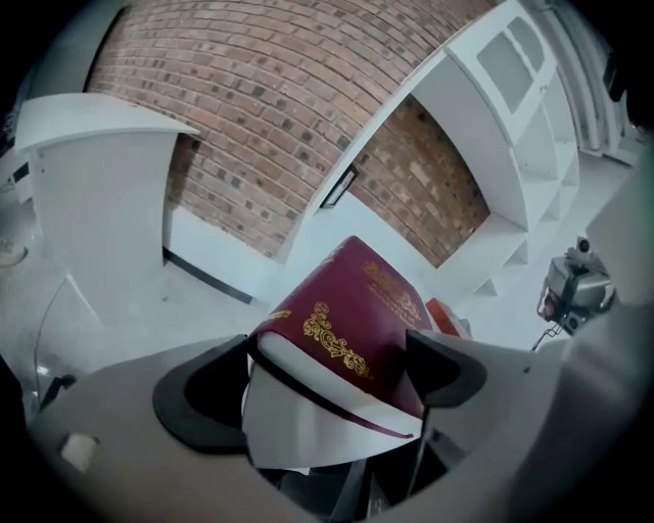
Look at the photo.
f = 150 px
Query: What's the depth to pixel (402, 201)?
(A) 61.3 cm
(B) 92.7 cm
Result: (A) 61.3 cm
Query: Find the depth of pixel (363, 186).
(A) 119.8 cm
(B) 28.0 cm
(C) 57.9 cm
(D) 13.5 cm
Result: (C) 57.9 cm
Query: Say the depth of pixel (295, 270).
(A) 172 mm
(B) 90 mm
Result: (A) 172 mm
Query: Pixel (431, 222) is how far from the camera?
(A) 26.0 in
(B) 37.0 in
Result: (A) 26.0 in
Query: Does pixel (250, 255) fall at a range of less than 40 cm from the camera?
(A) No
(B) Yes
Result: (A) No
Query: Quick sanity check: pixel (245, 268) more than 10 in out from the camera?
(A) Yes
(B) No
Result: (A) Yes
